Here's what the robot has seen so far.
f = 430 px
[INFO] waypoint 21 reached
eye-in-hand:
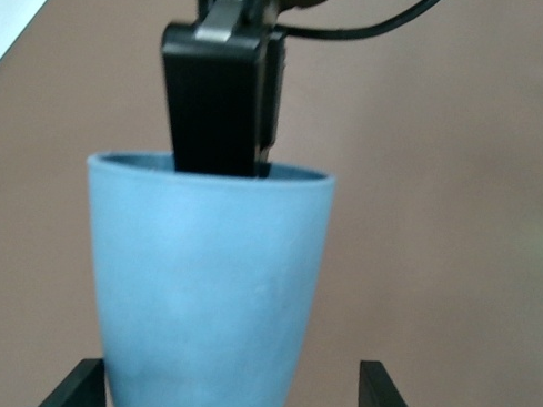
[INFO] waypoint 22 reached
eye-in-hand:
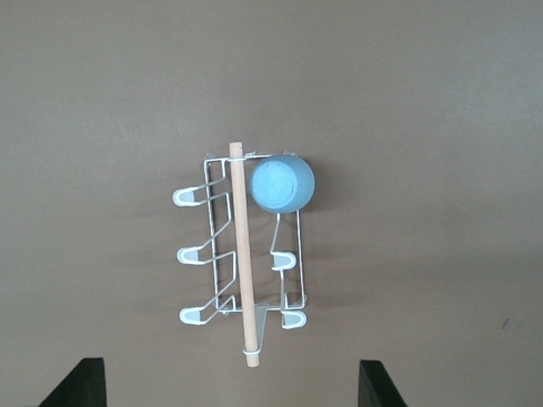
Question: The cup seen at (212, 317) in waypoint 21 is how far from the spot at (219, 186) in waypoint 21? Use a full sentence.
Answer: The spot at (219, 186) in waypoint 21 and the cup seen at (212, 317) in waypoint 21 sit about 1.5 in from each other.

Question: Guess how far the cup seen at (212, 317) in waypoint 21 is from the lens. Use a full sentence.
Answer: The cup seen at (212, 317) in waypoint 21 appears at a camera distance of 4.9 in.

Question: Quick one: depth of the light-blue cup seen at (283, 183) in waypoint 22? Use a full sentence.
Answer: From the look of it, the light-blue cup seen at (283, 183) in waypoint 22 is 18.4 in from the camera.

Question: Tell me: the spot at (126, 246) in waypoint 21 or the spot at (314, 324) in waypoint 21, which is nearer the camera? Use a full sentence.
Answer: For the spot at (126, 246) in waypoint 21 versus the spot at (314, 324) in waypoint 21, closer to the camera is the spot at (126, 246) in waypoint 21.

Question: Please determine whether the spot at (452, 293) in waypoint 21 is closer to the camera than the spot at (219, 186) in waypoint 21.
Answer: no

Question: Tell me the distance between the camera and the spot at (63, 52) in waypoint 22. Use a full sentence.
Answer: Along the camera's viewing axis, the spot at (63, 52) in waypoint 22 is 24.6 in out.

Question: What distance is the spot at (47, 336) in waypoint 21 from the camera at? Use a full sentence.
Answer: Looking through the camera, the spot at (47, 336) in waypoint 21 is about 22.4 in away.

